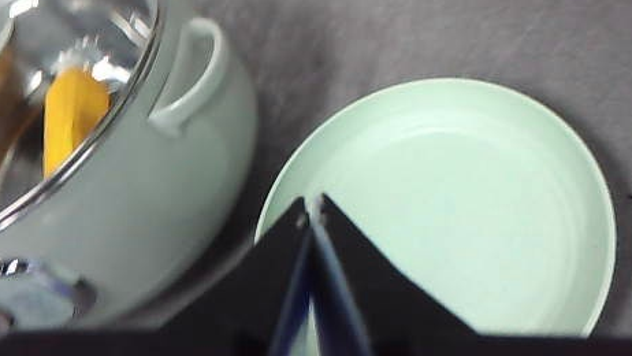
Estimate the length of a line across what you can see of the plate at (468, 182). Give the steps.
Actual span ≈ 19.0 cm
Edges: (313, 133), (613, 260)
Span in pixels = √((613 − 313)² + (260 − 133)²) = 326 px
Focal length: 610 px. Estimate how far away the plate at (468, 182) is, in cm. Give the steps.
Distance from the camera = focal length × actual span ÷ span in pixels = 610 × 19.0 ÷ 326 = 35.6 cm
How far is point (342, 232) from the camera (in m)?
0.11
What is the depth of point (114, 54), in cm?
48.5
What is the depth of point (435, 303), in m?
0.09
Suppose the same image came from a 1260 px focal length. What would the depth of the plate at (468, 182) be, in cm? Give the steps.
Distance from the camera = focal length × actual span ÷ span in pixels = 1260 × 19.0 ÷ 326 = 73.4 cm
